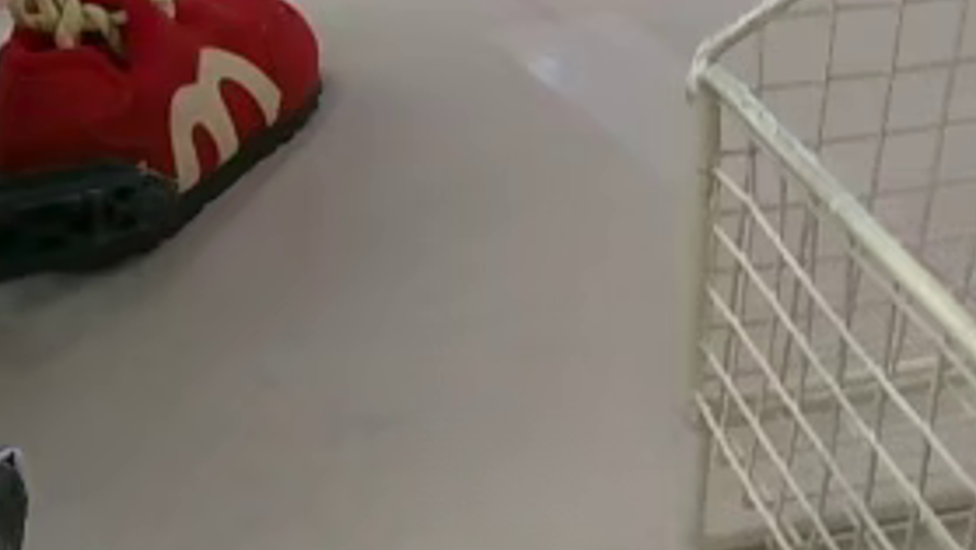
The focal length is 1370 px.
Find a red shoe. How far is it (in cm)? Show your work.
Position in the image: (124, 68)
Opposite edges: (4, 48), (293, 133)
Size in pixels = √((293 - 4)² + (133 - 48)²) = 301 px
Physical size ≈ 9.8 cm
Depth = focal length · physical size / size in pixels = 1370 · 9.8 / 301 = 44.6 cm
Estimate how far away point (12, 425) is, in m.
0.33
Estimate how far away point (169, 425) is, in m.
0.33
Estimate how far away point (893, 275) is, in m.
0.17
